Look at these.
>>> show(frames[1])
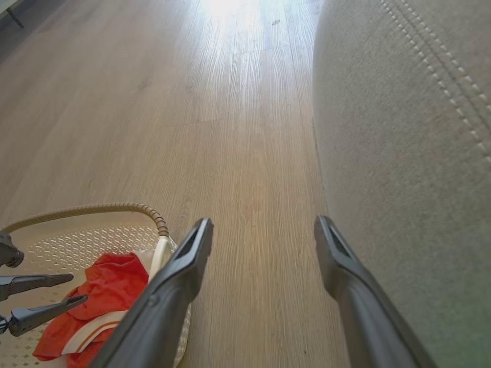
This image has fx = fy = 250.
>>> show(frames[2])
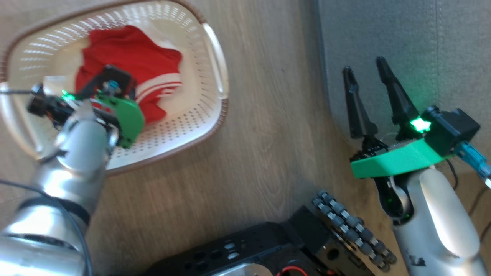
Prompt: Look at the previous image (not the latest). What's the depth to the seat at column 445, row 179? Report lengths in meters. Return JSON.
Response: {"result_m": 0.114}

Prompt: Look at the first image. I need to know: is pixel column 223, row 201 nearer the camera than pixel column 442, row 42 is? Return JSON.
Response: {"result": false}

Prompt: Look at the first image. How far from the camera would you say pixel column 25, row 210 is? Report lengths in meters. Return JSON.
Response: {"result_m": 0.597}

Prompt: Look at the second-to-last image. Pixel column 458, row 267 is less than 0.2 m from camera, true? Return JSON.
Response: {"result": true}

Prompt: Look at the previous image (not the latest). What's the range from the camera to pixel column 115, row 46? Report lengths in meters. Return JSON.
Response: {"result_m": 1.011}

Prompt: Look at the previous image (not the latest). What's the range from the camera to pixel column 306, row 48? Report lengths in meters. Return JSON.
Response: {"result_m": 0.756}

